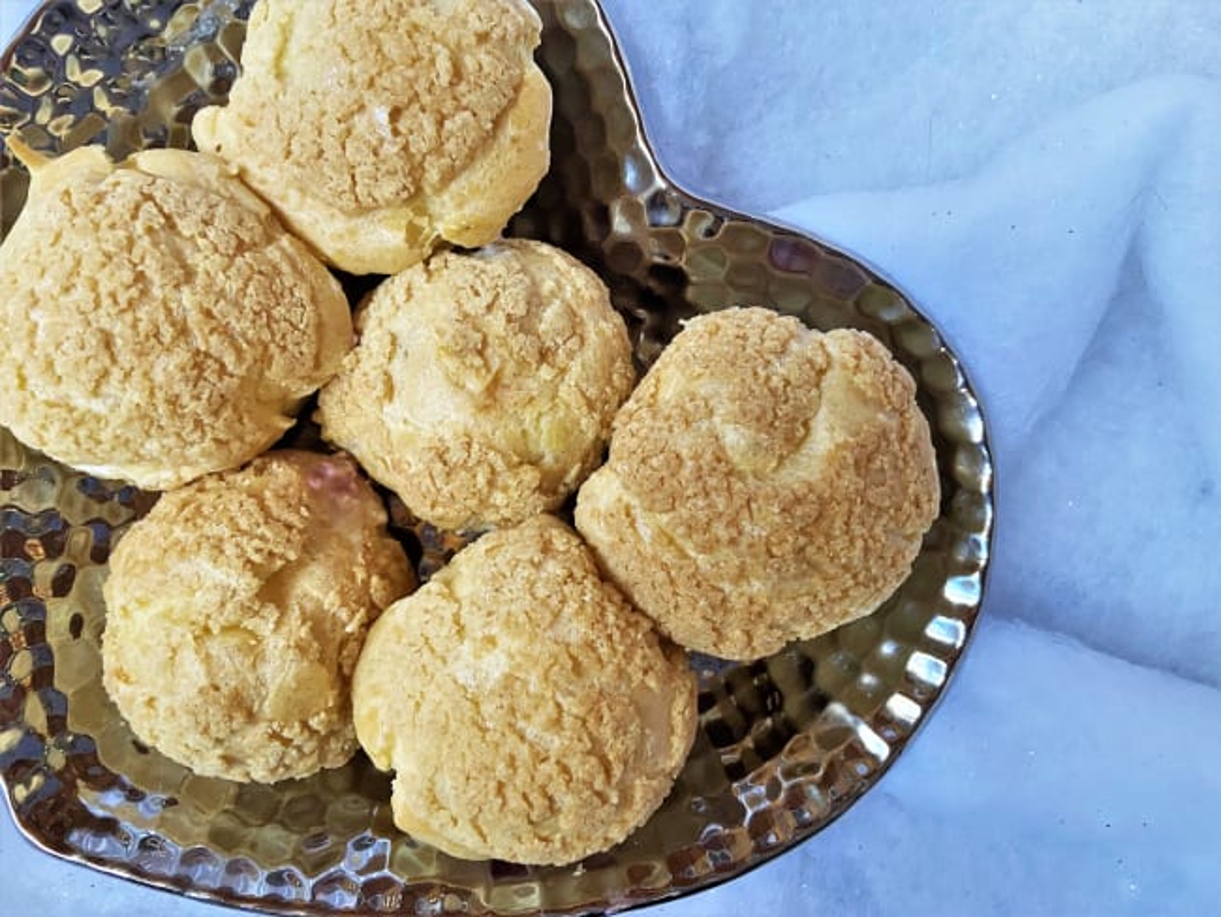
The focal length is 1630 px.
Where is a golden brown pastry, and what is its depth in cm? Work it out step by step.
Pixel: (761, 485)
Edge pixels: (626, 594), (900, 369)
Apparent size = √((900 − 626)² + (594 − 369)²) = 355 px
Physical size ≈ 6.6 cm
Distance from the camera = focal length × physical size / apparent size = 1630 × 6.6 / 355 = 30.3 cm
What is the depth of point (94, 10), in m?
0.331
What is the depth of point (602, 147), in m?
0.338
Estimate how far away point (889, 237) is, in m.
0.375
